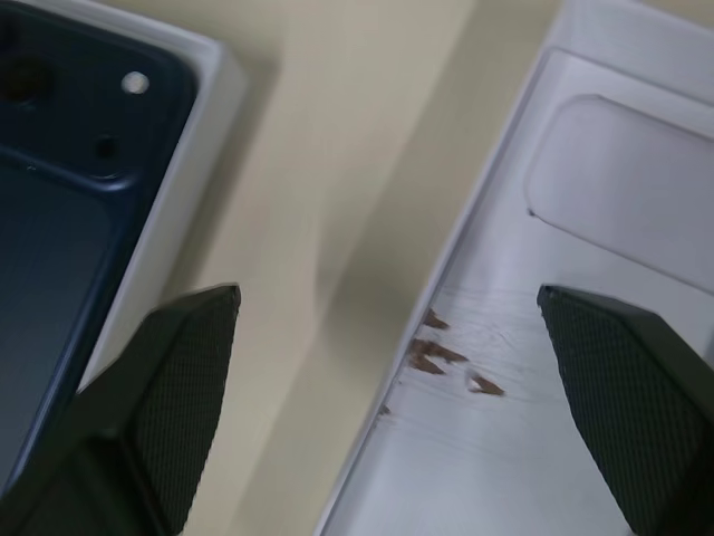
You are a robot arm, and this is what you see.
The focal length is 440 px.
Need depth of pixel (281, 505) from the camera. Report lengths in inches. Approximately 5.0in.
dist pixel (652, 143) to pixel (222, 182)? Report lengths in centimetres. Approximately 12.5cm.
